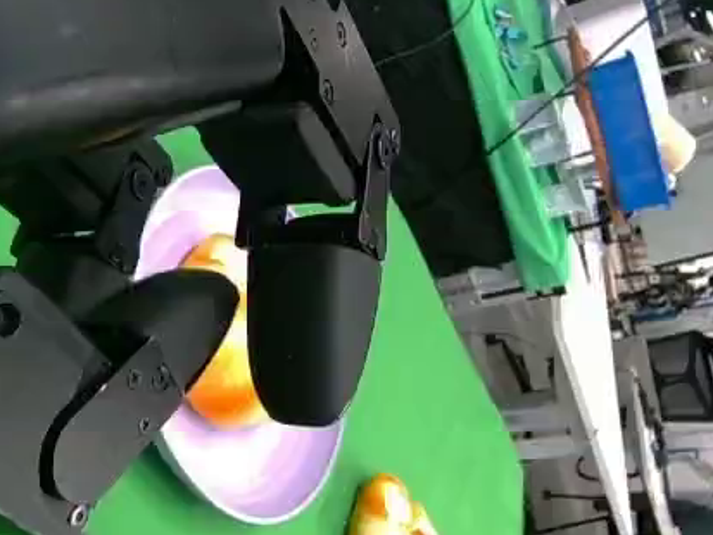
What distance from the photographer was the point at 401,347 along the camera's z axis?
2.083 ft

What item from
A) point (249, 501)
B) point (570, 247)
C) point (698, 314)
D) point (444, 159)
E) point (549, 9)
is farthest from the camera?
point (698, 314)

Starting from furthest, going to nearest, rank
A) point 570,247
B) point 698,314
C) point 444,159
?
point 698,314 → point 570,247 → point 444,159

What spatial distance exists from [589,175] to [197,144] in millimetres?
828

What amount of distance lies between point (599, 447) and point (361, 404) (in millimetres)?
1010

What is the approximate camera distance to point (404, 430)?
0.596 meters

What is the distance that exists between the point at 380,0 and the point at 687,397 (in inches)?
107.75

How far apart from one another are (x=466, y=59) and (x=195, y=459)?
28.66 inches

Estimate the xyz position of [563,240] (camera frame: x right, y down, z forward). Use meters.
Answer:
(0.327, -0.043, 1.113)

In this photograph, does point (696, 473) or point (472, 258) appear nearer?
point (472, 258)

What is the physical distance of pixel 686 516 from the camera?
2.687m

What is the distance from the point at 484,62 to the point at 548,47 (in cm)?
53.1

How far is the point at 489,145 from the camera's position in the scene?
97.7 centimetres

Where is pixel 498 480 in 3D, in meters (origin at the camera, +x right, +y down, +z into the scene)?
(0.167, 0.255, 0.826)

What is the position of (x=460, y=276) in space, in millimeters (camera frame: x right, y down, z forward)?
(158, 15, 1070)

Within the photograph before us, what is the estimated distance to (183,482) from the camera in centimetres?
32.8

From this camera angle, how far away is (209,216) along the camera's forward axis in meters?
0.379

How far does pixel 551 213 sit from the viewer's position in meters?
1.084

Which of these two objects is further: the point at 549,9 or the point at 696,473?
the point at 696,473

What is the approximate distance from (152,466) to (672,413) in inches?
126.94

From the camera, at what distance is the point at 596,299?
1.564 meters

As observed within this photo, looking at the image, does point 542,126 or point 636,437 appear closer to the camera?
point 542,126

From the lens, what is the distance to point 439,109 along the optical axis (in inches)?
37.52
